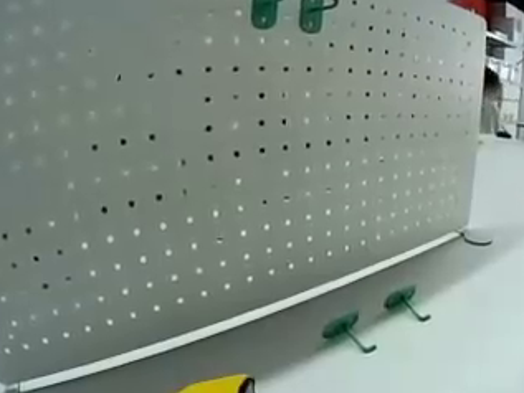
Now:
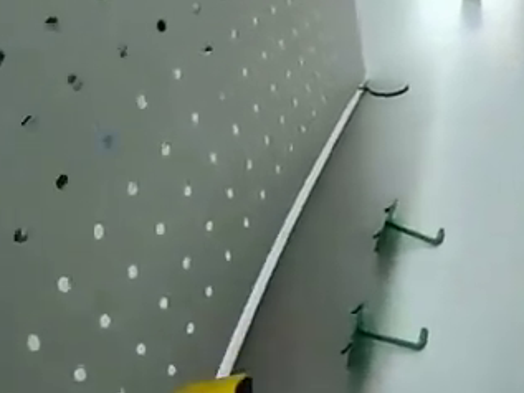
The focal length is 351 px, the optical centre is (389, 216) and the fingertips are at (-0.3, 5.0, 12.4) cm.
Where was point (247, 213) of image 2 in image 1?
[314, 255]
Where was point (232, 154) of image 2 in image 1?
[320, 223]
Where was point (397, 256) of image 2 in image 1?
[394, 315]
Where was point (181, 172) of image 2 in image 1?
[284, 215]
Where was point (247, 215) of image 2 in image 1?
[313, 256]
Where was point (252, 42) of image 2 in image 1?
[375, 168]
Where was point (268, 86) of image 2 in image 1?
[376, 198]
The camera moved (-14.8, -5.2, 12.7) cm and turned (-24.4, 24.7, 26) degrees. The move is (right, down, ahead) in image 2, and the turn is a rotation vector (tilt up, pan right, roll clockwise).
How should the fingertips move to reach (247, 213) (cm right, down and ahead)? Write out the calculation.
In image 1: (314, 255)
Lens distortion: too large to triangulate
Estimated depth: about 20.8 cm
Right of the camera: about -9.0 cm
Down from the camera: about -0.1 cm
From the fingertips = (right, down, depth) - fingertips = (-9.0, -0.1, 20.8) - (-0.3, 5.0, 12.4) = (-8.7, -5.1, 8.4) cm
Would the fingertips close on that exact spot? no
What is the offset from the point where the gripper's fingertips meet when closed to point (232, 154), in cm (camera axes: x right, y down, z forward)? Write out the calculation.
In image 1: (320, 223)
Lens distortion: too large to triangulate
Estimated depth: about 18.7 cm
Right of the camera: about -9.1 cm
Down from the camera: about -3.6 cm
From the fingertips = (right, down, depth) - fingertips = (-9.1, -3.6, 18.7) - (-0.3, 5.0, 12.4) = (-8.8, -8.6, 6.3) cm
Would the fingertips close on that exact spot? no
